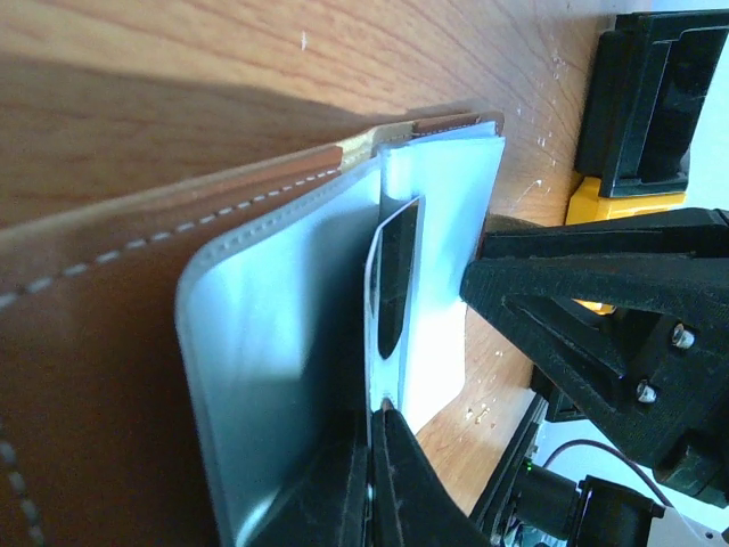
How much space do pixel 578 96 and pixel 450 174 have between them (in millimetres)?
235

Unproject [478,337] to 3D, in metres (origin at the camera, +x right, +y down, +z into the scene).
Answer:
(0.060, 0.032, 0.225)

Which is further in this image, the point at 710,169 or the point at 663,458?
the point at 710,169

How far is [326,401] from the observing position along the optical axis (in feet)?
0.31

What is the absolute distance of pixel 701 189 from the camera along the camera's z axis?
617mm

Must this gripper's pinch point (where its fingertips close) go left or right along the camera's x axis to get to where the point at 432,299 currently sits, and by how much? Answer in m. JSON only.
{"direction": "right", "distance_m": 0.020}

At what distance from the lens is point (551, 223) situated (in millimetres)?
332

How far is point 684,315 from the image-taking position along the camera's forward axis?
115mm

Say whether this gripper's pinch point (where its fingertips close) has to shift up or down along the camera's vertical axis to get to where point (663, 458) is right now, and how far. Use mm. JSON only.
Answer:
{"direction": "down", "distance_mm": 19}

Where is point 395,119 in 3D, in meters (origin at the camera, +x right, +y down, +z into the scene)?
(0.008, -0.037, 0.105)

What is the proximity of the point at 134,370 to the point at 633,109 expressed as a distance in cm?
34.2

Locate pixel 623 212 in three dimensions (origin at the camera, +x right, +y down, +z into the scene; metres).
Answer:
(0.201, -0.048, 0.337)

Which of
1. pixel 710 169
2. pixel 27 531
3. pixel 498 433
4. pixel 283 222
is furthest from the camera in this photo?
pixel 710 169

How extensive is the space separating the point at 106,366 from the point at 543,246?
14.3 centimetres

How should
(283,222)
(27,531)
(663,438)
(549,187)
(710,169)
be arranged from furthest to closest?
1. (710,169)
2. (549,187)
3. (663,438)
4. (283,222)
5. (27,531)

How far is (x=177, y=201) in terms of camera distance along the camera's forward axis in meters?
0.06

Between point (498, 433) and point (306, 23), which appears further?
point (498, 433)

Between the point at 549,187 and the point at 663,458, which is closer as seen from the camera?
the point at 663,458

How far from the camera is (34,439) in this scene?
52 mm

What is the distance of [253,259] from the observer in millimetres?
69

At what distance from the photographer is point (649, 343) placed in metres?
0.13

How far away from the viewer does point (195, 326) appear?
2.46 inches

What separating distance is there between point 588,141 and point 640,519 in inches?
13.80

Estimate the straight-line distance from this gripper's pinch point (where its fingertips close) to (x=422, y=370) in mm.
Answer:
50

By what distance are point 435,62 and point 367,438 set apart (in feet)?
0.30

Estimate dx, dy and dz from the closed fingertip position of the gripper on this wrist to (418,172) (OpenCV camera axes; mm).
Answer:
(12, -59, 11)

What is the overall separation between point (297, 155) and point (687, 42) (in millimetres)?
418
